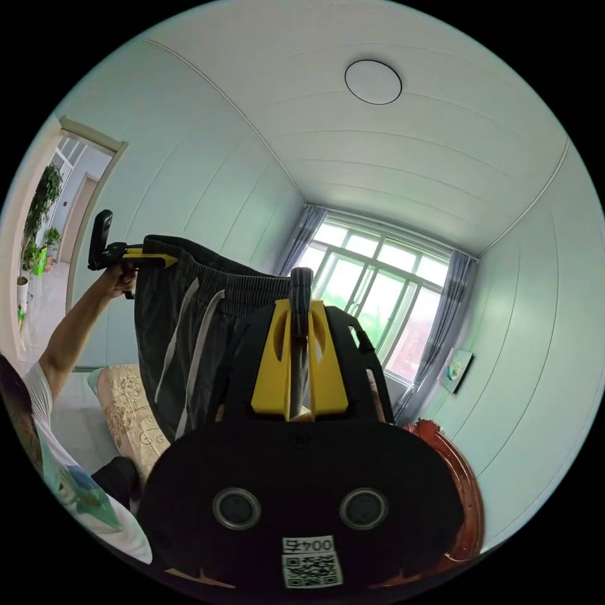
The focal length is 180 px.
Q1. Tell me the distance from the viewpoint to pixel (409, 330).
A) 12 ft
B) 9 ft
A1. B

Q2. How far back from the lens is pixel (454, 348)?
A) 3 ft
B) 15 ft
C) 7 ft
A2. C

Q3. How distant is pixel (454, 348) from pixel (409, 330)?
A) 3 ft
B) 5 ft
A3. A

